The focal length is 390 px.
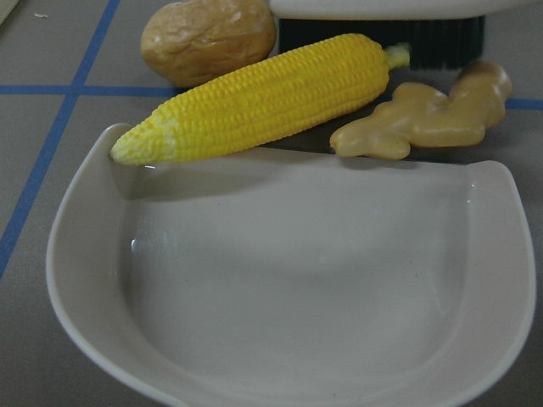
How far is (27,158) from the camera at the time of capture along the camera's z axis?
267mm

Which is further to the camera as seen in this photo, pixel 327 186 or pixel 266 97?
pixel 327 186

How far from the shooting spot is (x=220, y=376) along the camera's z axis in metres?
0.193

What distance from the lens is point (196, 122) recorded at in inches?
8.57

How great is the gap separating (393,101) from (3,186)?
255 millimetres

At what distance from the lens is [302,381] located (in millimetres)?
191

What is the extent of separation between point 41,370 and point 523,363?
9.44 inches

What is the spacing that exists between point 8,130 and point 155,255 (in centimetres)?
15.7

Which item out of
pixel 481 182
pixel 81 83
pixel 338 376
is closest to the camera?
pixel 338 376

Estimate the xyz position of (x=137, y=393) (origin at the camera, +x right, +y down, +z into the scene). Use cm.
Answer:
(-6.6, 9.1, 19.2)

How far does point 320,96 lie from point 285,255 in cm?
9.7

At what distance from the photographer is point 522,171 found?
25.3 cm

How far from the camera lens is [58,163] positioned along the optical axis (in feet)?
0.865

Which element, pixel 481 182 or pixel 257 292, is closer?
pixel 257 292

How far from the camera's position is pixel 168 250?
0.228 meters

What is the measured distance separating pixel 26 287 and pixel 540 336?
27.5 cm

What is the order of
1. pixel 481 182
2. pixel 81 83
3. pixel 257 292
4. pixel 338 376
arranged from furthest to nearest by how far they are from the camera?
pixel 81 83
pixel 481 182
pixel 257 292
pixel 338 376

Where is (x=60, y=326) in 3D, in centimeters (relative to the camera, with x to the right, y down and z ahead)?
(-11.2, 6.4, 20.8)

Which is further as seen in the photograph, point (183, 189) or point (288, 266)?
point (183, 189)

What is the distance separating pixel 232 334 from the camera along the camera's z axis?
0.203 metres

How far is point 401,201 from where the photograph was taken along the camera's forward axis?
242 millimetres

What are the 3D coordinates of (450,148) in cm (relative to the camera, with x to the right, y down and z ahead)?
(11.9, -3.8, 26.4)

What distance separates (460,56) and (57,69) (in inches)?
11.80
